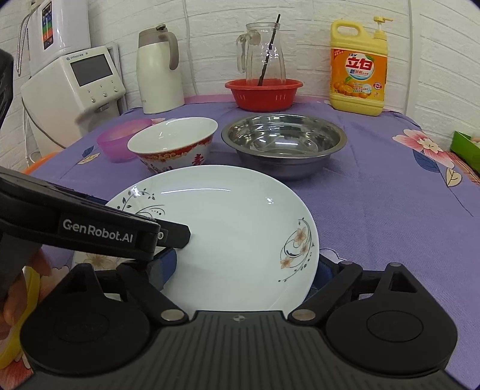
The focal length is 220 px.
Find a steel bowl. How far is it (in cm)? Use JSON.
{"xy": [285, 141], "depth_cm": 28.0}
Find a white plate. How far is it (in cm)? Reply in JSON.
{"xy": [234, 228], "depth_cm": 16.0}
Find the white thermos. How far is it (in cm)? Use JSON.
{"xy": [159, 69], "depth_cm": 50.7}
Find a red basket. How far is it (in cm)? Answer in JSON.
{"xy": [264, 93], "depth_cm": 43.3}
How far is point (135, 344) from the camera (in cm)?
4.1
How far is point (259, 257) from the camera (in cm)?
13.9
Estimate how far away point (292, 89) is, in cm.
44.6
